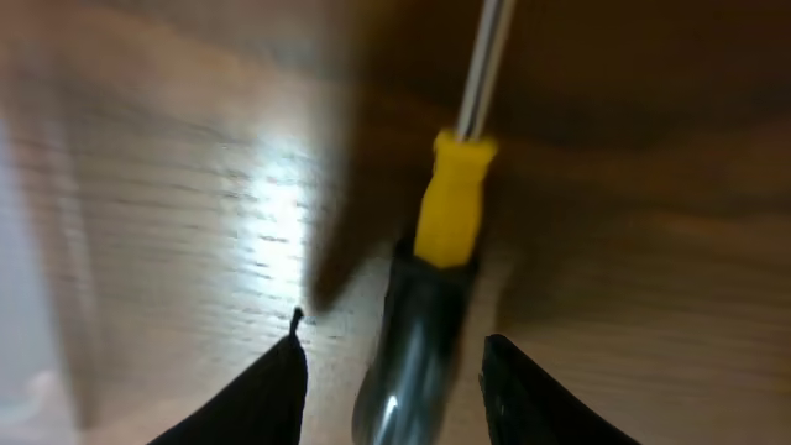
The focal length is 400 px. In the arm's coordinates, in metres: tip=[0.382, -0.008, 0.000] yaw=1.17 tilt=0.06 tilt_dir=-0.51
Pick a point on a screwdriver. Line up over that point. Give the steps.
Screwdriver: pixel (454, 197)
Going straight down, the gripper lands at: (391, 368)
Offset right in the picture ≈ 0.011 m
Offset up in the picture ≈ 0.044 m
Picture right, in the arm's axes = (cos(yaw), sin(yaw)) = (cos(1.17), sin(1.17)) = (0.390, 0.921)
Picture up, in the arm's axes = (-sin(yaw), cos(yaw)) = (-0.921, 0.390)
Move = offset right × picture right + offset up × picture up = 0.011 × (0.390, 0.921) + 0.044 × (-0.921, 0.390) = (-0.036, 0.027) m
New position = tip + move = (0.382, -0.008) + (-0.036, 0.027) = (0.346, 0.019) m
Distance to move = √((-0.036)² + 0.027²) = 0.045 m
Lined up to begin with (within 0.02 m)? 0.045 ≥ 0.02, so no
